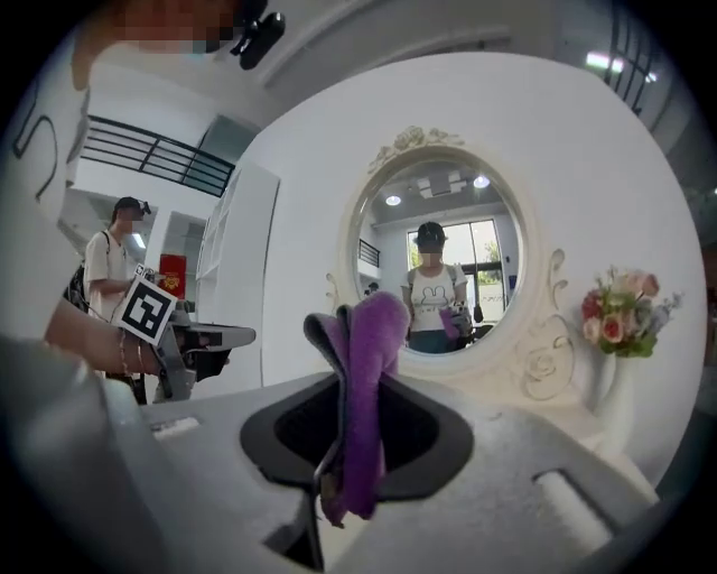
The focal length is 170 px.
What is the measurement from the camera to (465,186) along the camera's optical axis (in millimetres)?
385

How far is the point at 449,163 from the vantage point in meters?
0.41

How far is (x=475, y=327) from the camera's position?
1.098 feet

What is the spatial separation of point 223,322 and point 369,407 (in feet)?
2.94

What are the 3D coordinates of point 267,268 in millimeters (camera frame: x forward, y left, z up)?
(873, 511, 100)

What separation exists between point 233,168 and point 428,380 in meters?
3.99

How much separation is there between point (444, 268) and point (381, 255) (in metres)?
0.19

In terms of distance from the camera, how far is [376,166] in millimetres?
478

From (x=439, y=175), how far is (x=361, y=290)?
427 millimetres

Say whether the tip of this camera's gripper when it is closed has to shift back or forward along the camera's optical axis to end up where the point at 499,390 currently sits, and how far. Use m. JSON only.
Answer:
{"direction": "forward", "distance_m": 0.154}

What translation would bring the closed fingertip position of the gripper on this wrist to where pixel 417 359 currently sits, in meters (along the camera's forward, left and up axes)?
(0.260, -0.143, -0.117)

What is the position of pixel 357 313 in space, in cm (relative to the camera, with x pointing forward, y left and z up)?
(10.3, 0.1, -1.7)

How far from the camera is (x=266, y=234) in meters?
0.90

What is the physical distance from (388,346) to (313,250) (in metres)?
0.63

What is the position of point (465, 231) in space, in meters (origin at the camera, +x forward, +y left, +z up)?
(0.382, -0.273, 0.141)

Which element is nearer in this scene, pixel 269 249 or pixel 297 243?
pixel 297 243

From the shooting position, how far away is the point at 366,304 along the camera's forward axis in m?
0.10

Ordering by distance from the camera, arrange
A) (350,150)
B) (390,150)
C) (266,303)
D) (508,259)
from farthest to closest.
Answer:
1. (266,303)
2. (350,150)
3. (390,150)
4. (508,259)

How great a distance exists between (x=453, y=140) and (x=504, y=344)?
0.53m

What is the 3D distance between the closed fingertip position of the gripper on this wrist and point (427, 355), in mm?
335

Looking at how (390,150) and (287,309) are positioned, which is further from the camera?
(287,309)

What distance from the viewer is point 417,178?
0.47m

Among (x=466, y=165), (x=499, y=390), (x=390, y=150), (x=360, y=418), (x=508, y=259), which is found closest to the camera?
(x=360, y=418)

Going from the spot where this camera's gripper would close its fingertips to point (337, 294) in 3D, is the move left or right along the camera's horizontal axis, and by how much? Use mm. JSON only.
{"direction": "left", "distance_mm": 58}

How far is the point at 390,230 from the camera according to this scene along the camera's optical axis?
499 millimetres

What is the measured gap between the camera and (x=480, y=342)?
0.31m

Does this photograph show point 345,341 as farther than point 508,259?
No
